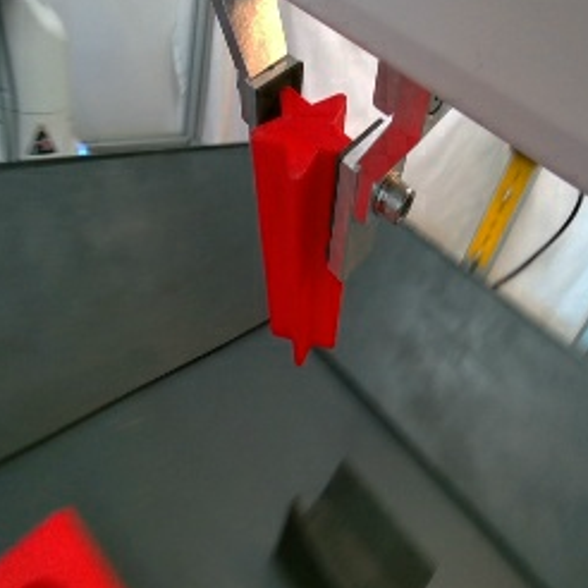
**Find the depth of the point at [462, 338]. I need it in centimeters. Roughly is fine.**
The camera is 52 cm from the point at [462, 338].

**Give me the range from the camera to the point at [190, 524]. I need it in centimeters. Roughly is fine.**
I'd say 36 cm.

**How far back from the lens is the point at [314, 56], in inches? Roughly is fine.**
The depth is 28 in.

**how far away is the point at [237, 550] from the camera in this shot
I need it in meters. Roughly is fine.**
It's about 0.36 m away.

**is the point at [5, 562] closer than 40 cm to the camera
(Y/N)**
Y

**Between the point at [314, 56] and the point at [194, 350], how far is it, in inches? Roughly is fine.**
~19 in

